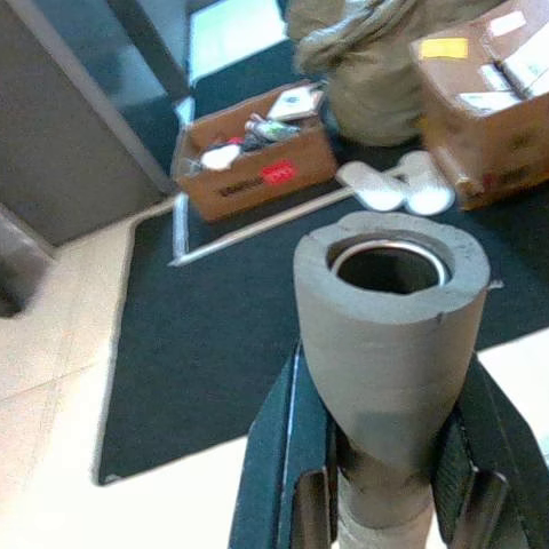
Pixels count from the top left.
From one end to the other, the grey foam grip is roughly 0.037 metres.
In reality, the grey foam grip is 0.025 metres wide.
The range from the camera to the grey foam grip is 0.061 metres.
